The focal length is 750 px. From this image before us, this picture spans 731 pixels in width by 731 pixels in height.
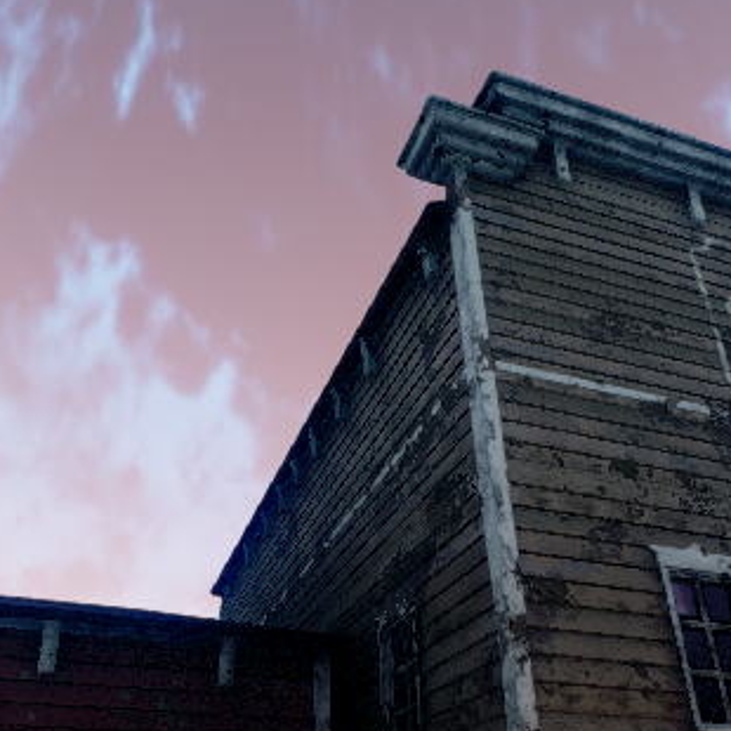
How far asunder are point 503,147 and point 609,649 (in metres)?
5.52

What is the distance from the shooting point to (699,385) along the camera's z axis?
8210mm

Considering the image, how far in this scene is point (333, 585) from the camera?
381 inches

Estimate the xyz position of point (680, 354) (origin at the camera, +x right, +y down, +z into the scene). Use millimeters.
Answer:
(3305, -39, 8377)

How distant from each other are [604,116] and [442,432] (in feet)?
15.5

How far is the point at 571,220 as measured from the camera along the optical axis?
9.07 meters

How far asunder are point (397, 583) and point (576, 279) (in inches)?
147

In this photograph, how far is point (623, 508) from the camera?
6.80 m

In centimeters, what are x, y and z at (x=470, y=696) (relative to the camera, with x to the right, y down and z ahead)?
(87, 273, 588)

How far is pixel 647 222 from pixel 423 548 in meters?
4.87

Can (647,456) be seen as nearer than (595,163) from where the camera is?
Yes

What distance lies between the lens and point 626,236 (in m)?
9.27

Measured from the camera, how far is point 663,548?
6649 millimetres

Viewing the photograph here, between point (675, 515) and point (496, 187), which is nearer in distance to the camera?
point (675, 515)

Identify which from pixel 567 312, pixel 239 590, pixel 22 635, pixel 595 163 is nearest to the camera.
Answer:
pixel 22 635

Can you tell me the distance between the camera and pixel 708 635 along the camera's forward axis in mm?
6365

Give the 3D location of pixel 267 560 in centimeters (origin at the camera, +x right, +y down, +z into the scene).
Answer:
(-182, 362, 1348)

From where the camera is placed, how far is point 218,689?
725 centimetres

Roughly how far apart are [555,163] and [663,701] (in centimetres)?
614

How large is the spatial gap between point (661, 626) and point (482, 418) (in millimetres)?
2310

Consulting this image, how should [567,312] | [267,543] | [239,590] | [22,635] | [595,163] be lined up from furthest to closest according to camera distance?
[239,590] > [267,543] > [595,163] > [567,312] > [22,635]

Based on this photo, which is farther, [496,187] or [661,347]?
[496,187]

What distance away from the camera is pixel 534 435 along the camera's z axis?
6913 mm
